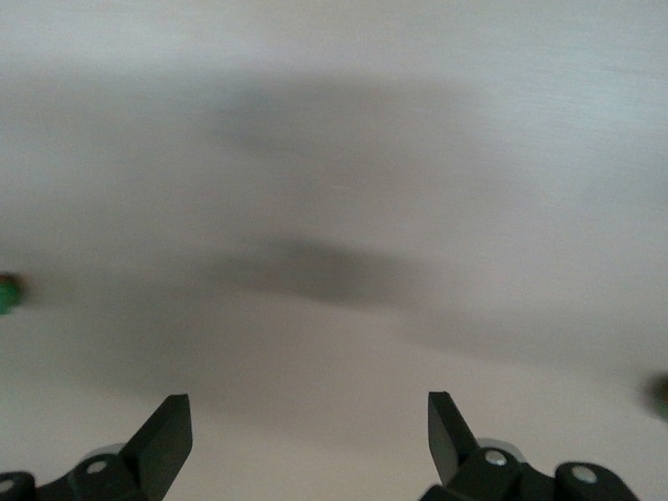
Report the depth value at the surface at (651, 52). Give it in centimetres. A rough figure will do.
18 cm

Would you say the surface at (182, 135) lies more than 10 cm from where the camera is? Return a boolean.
true

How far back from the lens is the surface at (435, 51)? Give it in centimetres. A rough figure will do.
20 cm

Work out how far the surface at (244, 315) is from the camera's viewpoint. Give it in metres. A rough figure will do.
0.27 m

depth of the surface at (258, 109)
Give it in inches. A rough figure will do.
9 in

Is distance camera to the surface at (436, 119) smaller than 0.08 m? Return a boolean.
false

